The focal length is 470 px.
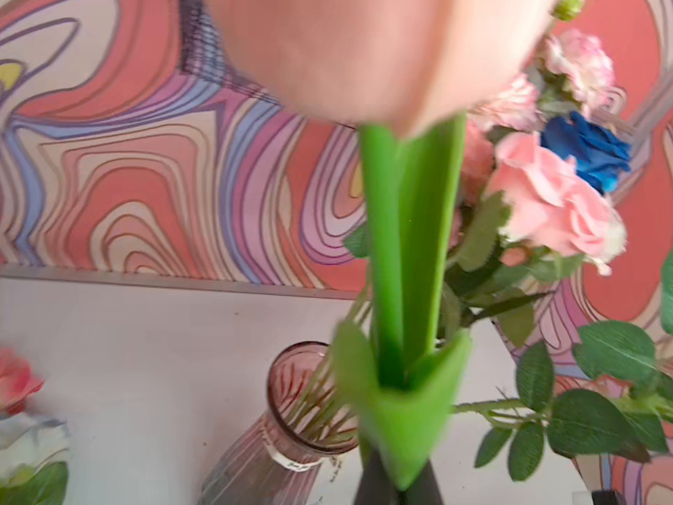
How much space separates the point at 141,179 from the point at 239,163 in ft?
0.407

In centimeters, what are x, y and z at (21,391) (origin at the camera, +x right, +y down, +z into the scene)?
(-30.4, 12.3, 51.5)

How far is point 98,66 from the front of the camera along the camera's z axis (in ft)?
1.749

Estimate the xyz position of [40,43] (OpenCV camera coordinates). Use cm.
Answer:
(-30.2, -20.5, 50.4)

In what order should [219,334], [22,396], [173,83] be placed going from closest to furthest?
[22,396], [173,83], [219,334]

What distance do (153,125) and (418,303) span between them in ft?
1.892

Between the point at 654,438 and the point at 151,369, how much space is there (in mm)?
543

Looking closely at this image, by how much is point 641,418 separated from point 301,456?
0.878 ft

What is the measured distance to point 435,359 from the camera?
94 mm

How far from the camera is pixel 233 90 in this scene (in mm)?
589

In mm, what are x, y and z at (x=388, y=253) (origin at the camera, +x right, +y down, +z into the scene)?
(10, 0, 82)

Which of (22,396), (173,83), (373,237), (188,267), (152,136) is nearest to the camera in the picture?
(373,237)

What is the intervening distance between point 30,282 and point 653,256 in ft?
3.068

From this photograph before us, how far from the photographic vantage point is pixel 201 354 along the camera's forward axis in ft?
2.162

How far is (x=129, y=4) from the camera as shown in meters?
0.498

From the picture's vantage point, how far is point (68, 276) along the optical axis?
67.3cm

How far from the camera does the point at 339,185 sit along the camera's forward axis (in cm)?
73.2

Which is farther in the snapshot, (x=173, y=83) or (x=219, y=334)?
(x=219, y=334)

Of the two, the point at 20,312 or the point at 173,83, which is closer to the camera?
the point at 173,83

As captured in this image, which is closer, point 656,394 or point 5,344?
point 656,394

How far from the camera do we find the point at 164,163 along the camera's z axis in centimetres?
62.9

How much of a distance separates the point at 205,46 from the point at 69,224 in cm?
28.7

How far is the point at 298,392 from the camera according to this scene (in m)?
0.438
